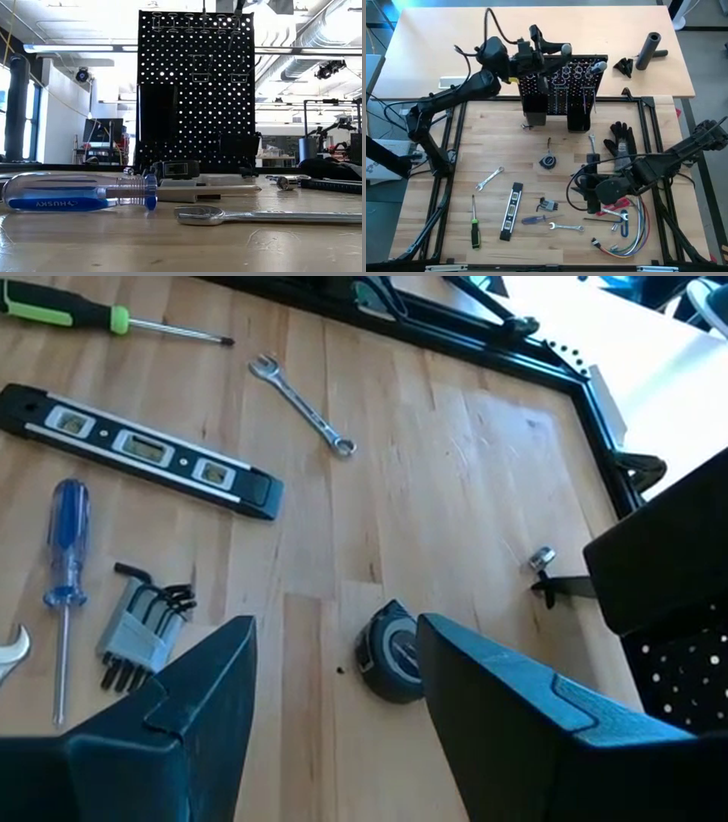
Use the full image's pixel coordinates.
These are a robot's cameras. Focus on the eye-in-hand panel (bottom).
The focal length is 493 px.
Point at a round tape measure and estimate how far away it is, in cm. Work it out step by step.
Position in the image: (390, 654)
Edges: (382, 606), (391, 702)
Size in pixels = √((391 − 382)² + (702 − 606)²) = 96 px
Physical size ≈ 6.8 cm
Depth = focal length × physical size ÷ size in pixels = 493 × 6.8 ÷ 96 = 34.9 cm
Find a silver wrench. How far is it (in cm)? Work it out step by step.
Position in the image: (301, 405)
Edges: (256, 359), (354, 453)
Size in pixels = √((354 − 256)² + (453 − 359)²) = 136 px
Physical size ≈ 13.8 cm
Depth = focal length × physical size ÷ size in pixels = 493 × 13.8 ÷ 136 = 50.0 cm
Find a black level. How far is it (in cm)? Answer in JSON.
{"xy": [135, 449], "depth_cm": 38.1}
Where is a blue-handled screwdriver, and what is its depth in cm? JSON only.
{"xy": [68, 565], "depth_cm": 31.7}
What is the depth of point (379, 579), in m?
0.413
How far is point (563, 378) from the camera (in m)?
0.651
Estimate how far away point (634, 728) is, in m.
0.059
